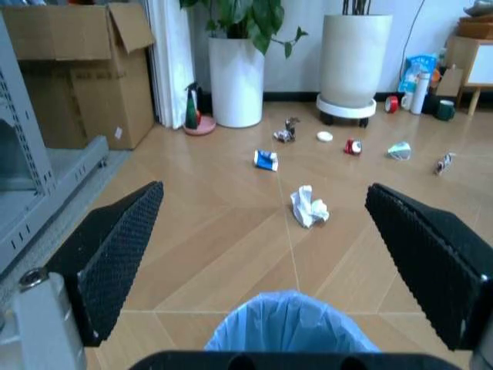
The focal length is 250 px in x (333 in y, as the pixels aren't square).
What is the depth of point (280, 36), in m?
1.907
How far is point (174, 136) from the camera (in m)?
1.533
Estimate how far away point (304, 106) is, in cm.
195.6
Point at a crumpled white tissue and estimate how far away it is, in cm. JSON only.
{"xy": [308, 206], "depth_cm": 92.4}
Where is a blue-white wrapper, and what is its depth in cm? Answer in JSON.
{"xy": [266, 159], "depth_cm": 121.9}
